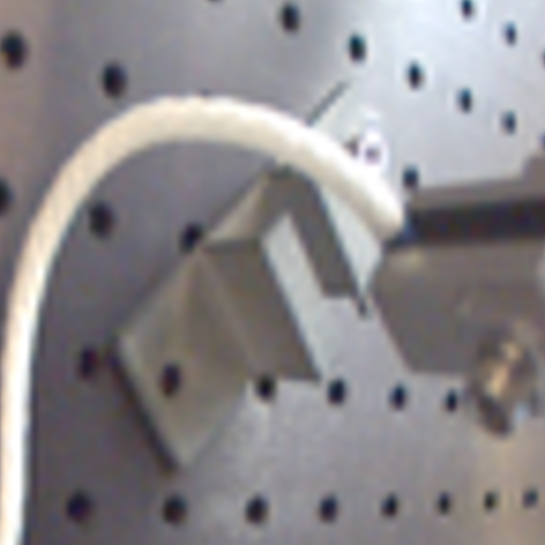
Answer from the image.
**How far does the point at 474,436 lie from the point of view of this shot?
[A] 73.6 cm [B] 43.1 cm [C] 25.2 cm**
C

**How far does the point at 205,294 lie from the point of view of this shot?
[A] 38.2 cm [B] 18.6 cm**
B

**How far does the point at 190,429 lie from the point of view of this shot?
[A] 18.2 cm [B] 8.8 cm**
A

